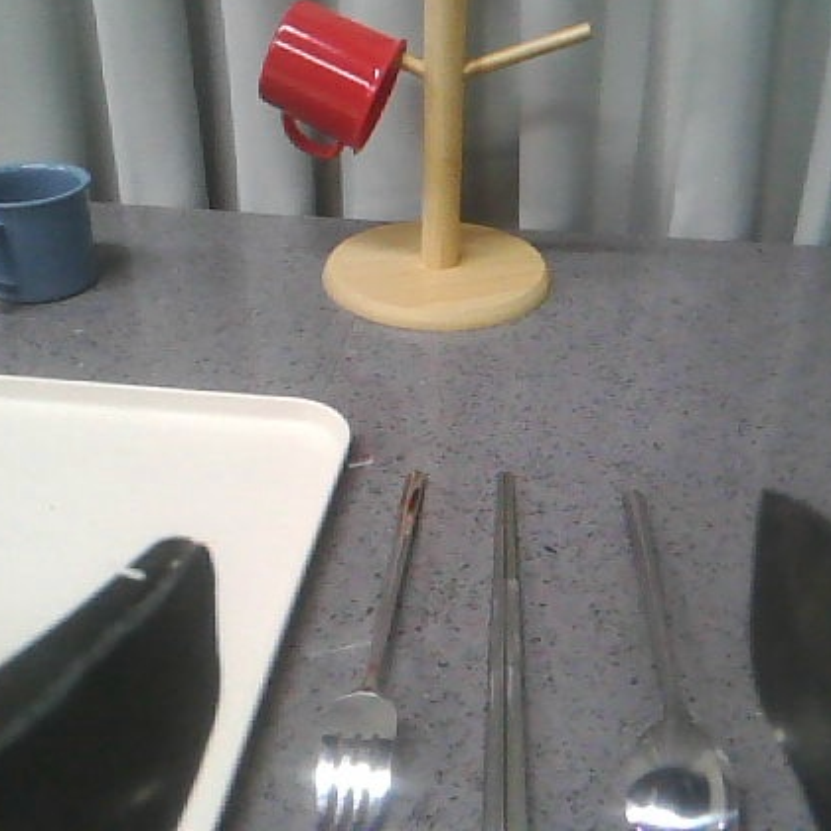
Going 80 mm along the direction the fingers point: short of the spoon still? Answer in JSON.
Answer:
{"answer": true}
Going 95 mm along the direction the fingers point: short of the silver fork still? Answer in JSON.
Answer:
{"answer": true}
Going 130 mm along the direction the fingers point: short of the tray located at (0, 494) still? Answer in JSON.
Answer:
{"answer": true}
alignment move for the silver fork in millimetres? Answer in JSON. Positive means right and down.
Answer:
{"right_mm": -41, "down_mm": 163}
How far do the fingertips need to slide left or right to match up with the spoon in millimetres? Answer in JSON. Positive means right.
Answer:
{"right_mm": 63}
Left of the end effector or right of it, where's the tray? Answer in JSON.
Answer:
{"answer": "left"}
